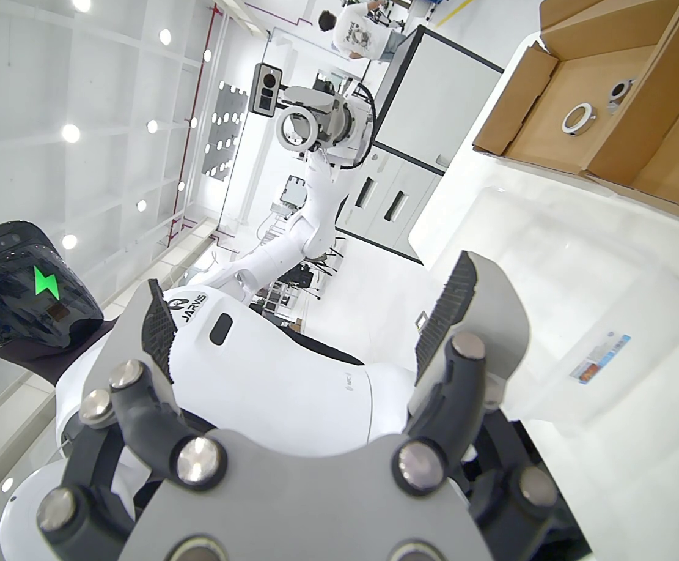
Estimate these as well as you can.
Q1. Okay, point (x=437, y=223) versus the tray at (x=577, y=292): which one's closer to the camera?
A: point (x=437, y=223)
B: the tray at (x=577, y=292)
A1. B

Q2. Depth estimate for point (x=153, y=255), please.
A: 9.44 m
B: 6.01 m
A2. B

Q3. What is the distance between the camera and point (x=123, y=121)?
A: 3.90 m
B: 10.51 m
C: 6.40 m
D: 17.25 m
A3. A

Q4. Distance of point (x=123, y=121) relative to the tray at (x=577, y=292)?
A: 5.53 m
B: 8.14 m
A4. A

